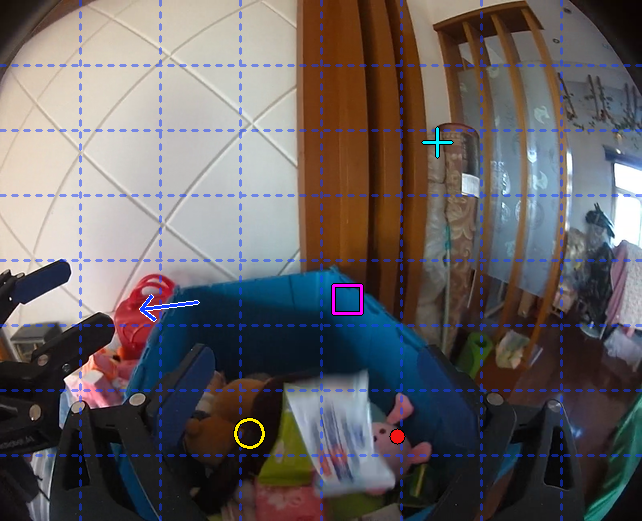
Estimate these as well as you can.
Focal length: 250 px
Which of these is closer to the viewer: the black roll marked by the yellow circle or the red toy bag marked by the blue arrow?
black roll

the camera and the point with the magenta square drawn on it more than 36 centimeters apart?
yes

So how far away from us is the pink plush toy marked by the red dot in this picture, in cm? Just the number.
23.4

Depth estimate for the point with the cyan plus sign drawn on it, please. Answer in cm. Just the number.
84.6

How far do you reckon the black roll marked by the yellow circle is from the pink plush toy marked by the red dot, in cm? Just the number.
18.3

